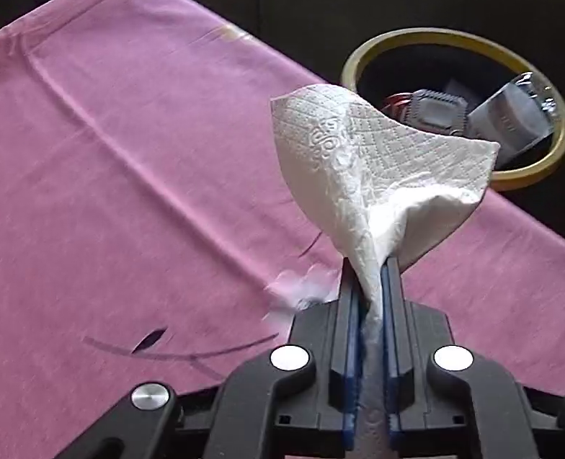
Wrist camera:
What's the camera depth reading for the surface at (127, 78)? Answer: 33.7 centimeters.
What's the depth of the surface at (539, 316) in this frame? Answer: 21.1 centimeters.
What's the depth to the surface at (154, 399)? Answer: 7.3 centimeters.
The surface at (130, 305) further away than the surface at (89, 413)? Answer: Yes.
